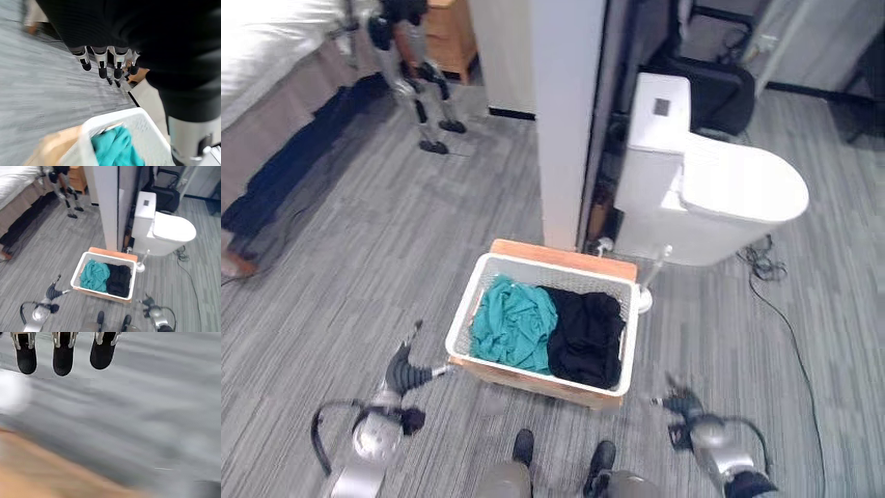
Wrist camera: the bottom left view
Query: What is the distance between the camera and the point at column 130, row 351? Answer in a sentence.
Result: The point at column 130, row 351 is at a depth of 0.643 m.
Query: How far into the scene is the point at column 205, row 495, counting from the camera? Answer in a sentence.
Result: Relative to the camera, the point at column 205, row 495 sits at a depth of 0.535 m.
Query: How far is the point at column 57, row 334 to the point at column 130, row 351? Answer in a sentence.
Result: The actual distance between the point at column 57, row 334 and the point at column 130, row 351 is close to 0.499 m.
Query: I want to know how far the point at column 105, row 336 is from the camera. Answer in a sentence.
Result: The point at column 105, row 336 is at a depth of 0.162 m.
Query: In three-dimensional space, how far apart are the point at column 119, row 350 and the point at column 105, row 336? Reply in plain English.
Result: Straight-line distance, the point at column 119, row 350 to the point at column 105, row 336: 0.498 m.
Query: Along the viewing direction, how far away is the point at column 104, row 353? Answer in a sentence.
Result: The distance from the camera to the point at column 104, row 353 is 0.175 m.
